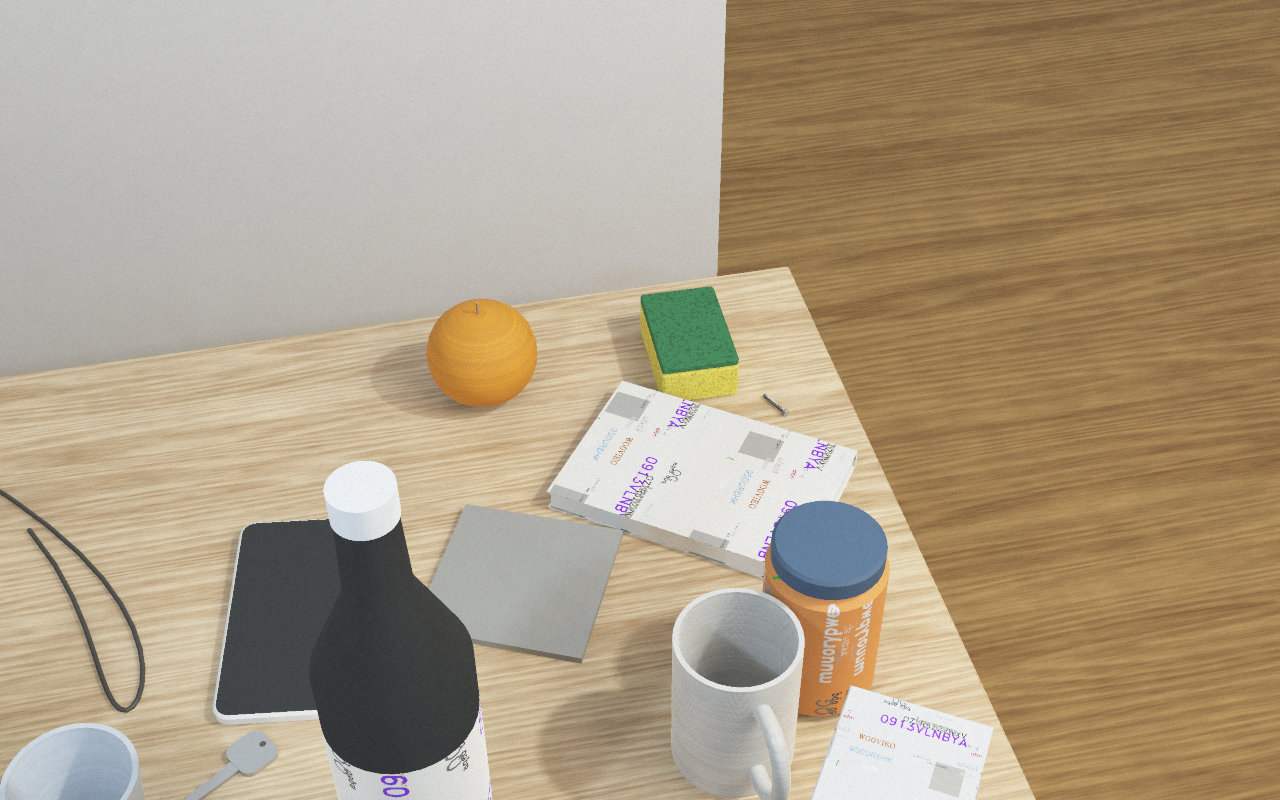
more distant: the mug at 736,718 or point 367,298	point 367,298
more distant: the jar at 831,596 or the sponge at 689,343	the sponge
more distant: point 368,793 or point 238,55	point 238,55
